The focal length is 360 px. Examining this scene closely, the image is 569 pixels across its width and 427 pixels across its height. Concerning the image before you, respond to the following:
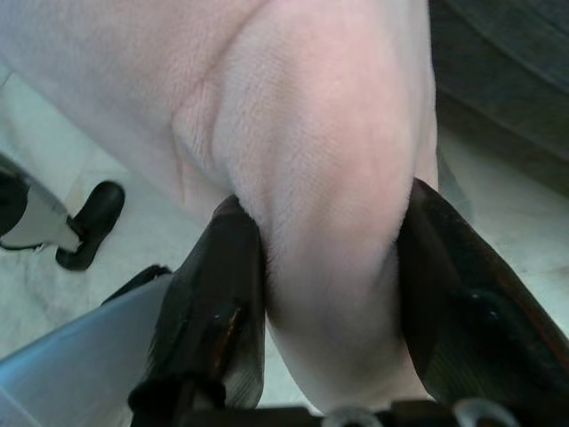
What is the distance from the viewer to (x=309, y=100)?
2.41 inches

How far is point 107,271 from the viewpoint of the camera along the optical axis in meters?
0.71

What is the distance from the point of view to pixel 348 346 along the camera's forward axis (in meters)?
0.07

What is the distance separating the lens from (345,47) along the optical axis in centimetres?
6.3

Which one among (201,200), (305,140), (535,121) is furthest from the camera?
(535,121)

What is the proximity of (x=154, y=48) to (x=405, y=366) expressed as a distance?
8.3cm

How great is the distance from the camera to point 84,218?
0.70m

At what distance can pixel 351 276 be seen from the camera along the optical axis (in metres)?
0.07

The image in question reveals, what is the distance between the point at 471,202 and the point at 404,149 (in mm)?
711

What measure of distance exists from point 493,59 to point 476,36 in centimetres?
2.9

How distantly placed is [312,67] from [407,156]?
2.4 cm

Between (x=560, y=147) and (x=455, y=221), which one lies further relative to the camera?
(x=560, y=147)

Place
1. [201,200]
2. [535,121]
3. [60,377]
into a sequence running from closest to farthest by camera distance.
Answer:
[201,200]
[60,377]
[535,121]

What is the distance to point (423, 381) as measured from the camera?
0.07 meters

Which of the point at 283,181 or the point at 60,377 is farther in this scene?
the point at 60,377

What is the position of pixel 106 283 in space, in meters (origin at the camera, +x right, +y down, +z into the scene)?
(-0.352, 0.153, 0.709)

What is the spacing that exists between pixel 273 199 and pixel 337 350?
34 millimetres

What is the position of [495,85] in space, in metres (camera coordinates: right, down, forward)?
(0.224, -0.127, 0.380)

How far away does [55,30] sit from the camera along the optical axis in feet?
0.25

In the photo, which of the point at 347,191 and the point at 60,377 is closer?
the point at 347,191

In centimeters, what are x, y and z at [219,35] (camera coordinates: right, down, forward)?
(-1.2, -3.2, 6.7)

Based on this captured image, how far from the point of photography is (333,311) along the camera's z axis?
0.224 ft
